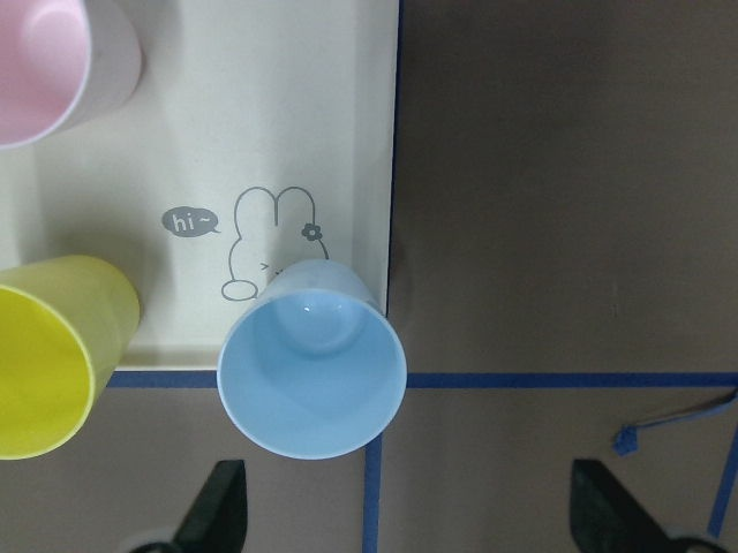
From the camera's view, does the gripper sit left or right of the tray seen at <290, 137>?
right
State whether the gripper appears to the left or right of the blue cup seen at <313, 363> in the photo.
right
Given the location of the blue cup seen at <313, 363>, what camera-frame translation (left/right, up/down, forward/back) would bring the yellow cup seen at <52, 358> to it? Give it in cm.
right by 12.5, down by 0.6 and forward by 2.5
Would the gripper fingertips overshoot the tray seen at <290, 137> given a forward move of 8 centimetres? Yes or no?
No.
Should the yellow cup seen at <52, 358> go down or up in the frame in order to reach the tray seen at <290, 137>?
up
